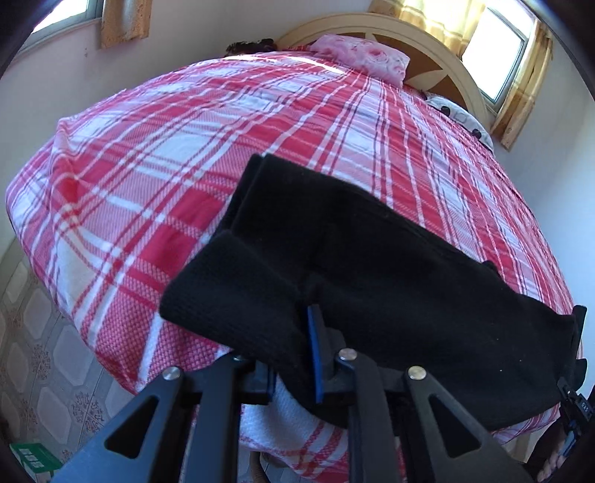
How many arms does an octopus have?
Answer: An octopus has eight arms.
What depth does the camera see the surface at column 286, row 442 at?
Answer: 9.3 cm from the camera.
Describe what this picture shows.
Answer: Gripper jaws hold a piece of black fabric over a bed with a red and white plaid cover, with pillows, a curved headboard and curtained windows behind it.
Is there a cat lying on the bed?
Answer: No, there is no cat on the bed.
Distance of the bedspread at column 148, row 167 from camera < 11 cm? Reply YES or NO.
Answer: NO
